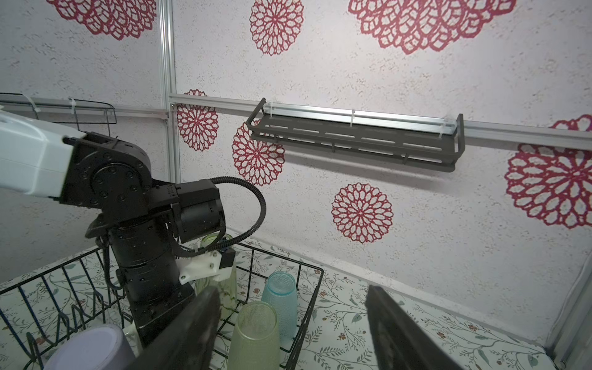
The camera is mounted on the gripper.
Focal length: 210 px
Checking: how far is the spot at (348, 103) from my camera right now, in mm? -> Approximately 547mm.
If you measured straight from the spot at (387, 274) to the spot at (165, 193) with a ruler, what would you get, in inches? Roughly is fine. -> ~24in
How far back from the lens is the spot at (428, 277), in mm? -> About 556mm.
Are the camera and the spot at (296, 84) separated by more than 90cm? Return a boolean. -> False
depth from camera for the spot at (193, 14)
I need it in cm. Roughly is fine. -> The depth is 69cm.
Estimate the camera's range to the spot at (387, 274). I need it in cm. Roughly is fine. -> It's 60cm away.
